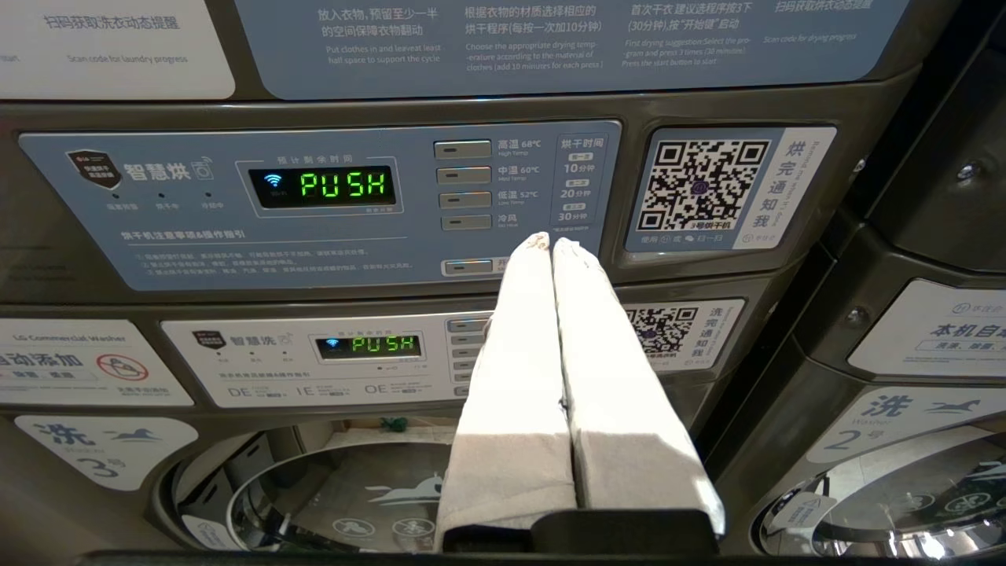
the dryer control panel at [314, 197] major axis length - 27.9 centimeters
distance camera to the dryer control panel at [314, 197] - 26.7 centimeters
